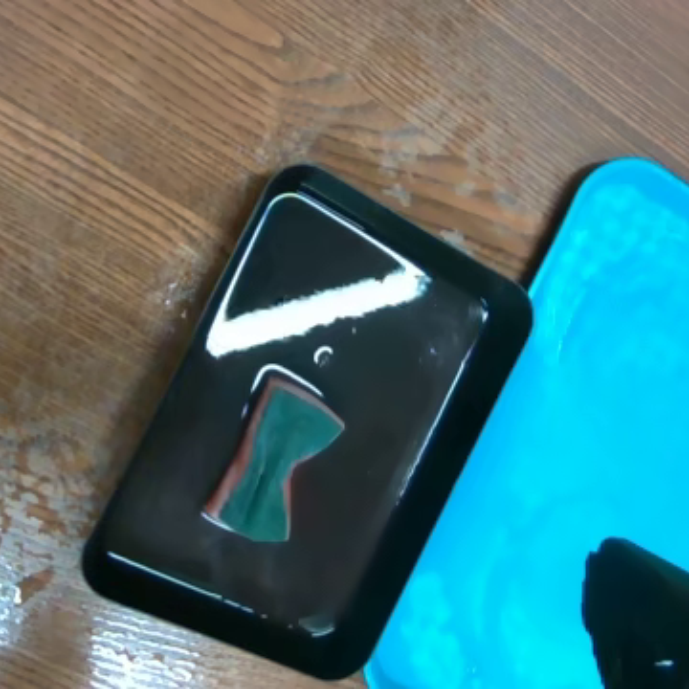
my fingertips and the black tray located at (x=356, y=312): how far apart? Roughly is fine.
approx 314 mm

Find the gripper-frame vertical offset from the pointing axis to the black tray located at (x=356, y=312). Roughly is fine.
down 85 mm

